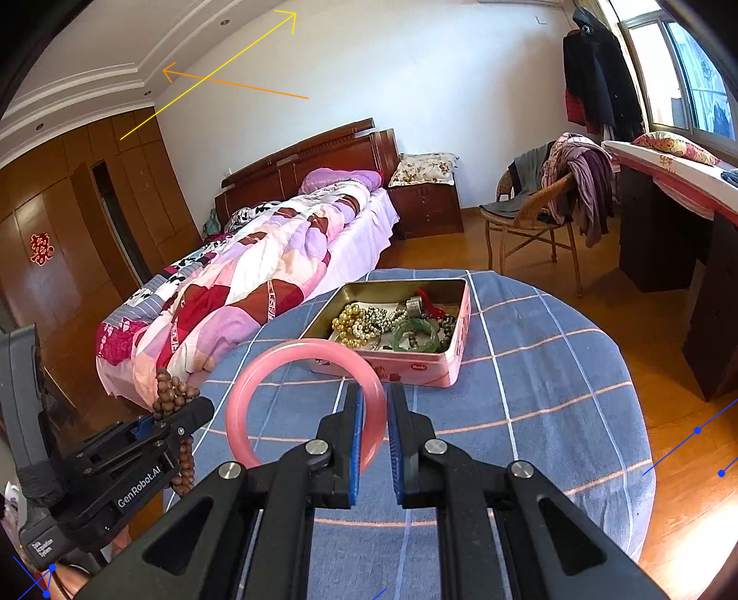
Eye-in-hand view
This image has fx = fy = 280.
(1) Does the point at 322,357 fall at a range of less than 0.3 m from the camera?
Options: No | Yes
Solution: Yes
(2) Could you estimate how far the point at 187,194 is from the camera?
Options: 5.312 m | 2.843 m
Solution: 2.843 m
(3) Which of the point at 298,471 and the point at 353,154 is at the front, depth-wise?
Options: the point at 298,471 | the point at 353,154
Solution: the point at 298,471
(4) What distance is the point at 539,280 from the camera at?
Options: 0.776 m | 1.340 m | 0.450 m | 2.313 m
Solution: 1.340 m
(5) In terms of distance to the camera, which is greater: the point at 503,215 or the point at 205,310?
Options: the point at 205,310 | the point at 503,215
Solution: the point at 503,215
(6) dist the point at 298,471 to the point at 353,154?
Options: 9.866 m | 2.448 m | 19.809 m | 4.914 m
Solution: 2.448 m
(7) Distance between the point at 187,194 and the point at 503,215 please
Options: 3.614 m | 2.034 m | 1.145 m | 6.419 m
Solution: 3.614 m
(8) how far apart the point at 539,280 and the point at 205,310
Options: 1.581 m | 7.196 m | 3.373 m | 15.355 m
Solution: 1.581 m
